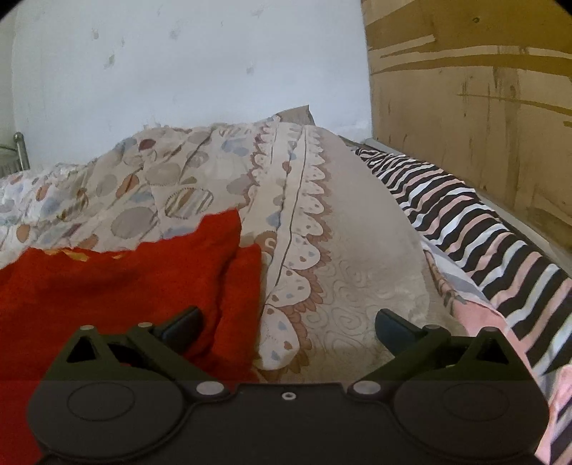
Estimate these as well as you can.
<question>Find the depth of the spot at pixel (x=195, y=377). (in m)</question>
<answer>Around 0.061 metres.</answer>
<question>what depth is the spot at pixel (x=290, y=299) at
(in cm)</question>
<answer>Around 19.6 centimetres.</answer>
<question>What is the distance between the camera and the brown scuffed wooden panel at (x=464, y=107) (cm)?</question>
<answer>Around 54.5 centimetres.</answer>
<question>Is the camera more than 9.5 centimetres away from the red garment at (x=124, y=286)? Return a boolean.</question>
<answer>True</answer>
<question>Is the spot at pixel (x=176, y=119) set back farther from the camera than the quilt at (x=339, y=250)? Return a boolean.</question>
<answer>True</answer>
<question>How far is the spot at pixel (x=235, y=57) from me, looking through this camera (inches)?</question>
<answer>Around 42.1 inches.</answer>
